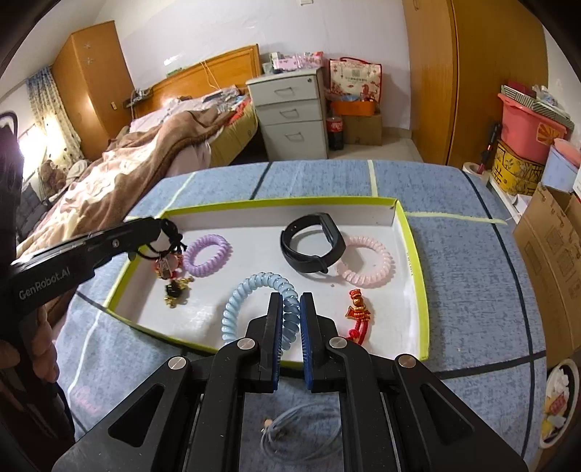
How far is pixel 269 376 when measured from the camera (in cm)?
6.2

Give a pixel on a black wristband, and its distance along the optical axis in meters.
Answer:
[312, 247], 0.212 meters

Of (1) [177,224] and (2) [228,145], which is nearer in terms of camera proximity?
(1) [177,224]

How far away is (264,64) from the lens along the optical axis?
1.19 m

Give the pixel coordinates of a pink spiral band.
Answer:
(367, 261)

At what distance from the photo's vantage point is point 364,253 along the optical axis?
0.20 meters

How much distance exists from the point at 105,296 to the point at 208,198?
0.21 metres

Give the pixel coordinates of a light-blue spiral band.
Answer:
(248, 288)

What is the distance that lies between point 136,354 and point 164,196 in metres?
0.28

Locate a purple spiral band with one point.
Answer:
(207, 254)

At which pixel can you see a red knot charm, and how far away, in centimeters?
(358, 312), 15.2 centimeters

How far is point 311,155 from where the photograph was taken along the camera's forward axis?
51.25 inches

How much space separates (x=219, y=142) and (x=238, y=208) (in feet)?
2.81

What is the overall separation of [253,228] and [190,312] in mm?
111

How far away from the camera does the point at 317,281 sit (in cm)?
18.6

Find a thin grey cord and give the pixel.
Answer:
(301, 432)

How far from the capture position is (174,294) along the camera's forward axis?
0.19 meters

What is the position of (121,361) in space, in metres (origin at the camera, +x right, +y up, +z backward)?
(-0.170, -0.119, -0.155)

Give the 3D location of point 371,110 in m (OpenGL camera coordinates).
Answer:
(0.532, 0.861, -1.186)

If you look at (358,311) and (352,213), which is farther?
(352,213)

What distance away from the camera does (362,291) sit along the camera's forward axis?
0.17 m

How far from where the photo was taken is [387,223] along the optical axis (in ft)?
0.69

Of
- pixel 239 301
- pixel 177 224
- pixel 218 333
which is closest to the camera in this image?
pixel 239 301
